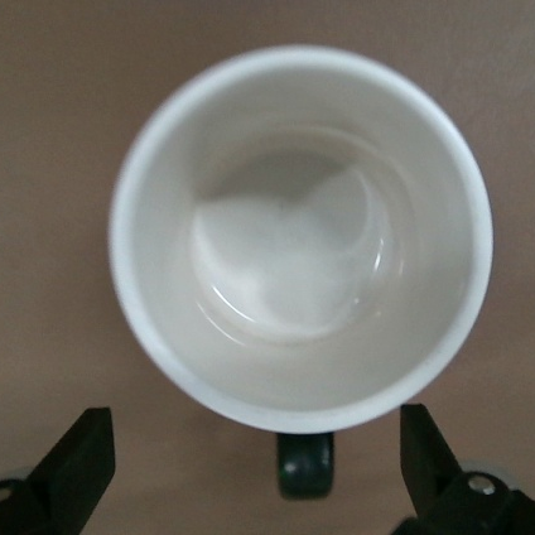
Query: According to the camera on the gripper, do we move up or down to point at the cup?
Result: up
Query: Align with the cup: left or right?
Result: right
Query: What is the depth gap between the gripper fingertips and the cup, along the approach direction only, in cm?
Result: 5.2
